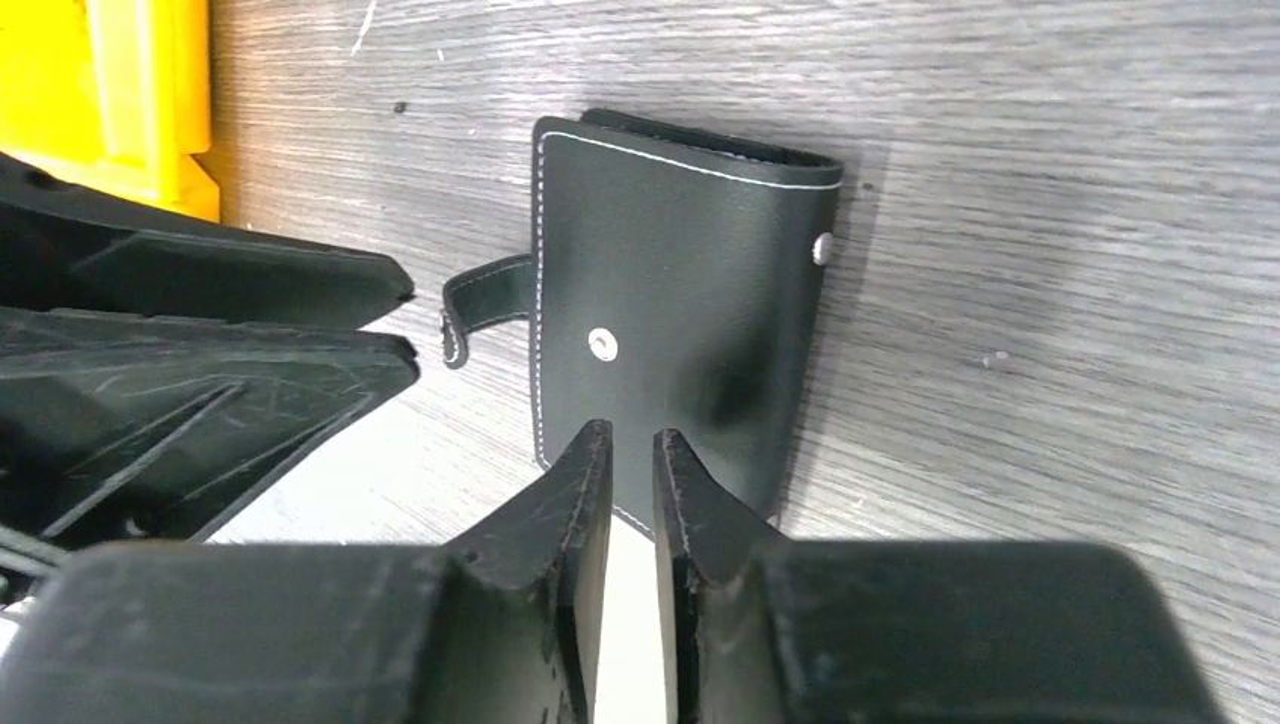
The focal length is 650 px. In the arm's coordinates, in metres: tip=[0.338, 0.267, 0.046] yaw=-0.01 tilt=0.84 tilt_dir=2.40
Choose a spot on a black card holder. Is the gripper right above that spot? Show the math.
Black card holder: pixel (664, 285)
Spot straight below the gripper: (711, 395)
Offset right in the image: about -0.002 m
Offset up in the image: about 0.033 m
Image right, in the arm's axes = (cos(yaw), sin(yaw)) = (cos(-0.01), sin(-0.01)) = (1.000, -0.010)
Image up, in the arm's axes = (-sin(yaw), cos(yaw)) = (0.010, 1.000)
Move = offset right * image right + offset up * image up = -0.002 * (1.000, -0.010) + 0.033 * (0.010, 1.000) = (-0.002, 0.033) m
Target = tip + move = (0.338, 0.267) + (-0.002, 0.033) = (0.336, 0.300) m
Distance to move = sqrt((-0.002)^2 + 0.033^2) = 0.033 m
Lined up (within 0.02 m)? 0.033 >= 0.02, so no
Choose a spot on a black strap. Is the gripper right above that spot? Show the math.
Black strap: pixel (491, 290)
Spot straight below the gripper: (711, 395)
Offset right in the image: about -0.059 m
Offset up in the image: about 0.023 m
Image right, in the arm's axes = (cos(yaw), sin(yaw)) = (cos(-0.01), sin(-0.01)) = (1.000, -0.010)
Image up, in the arm's axes = (-sin(yaw), cos(yaw)) = (0.010, 1.000)
Move = offset right * image right + offset up * image up = -0.059 * (1.000, -0.010) + 0.023 * (0.010, 1.000) = (-0.059, 0.024) m
Target = tip + move = (0.338, 0.267) + (-0.059, 0.024) = (0.279, 0.291) m
Distance to move = sqrt((-0.059)^2 + 0.024^2) = 0.064 m
Lined up (within 0.02 m)? 0.064 >= 0.02, so no
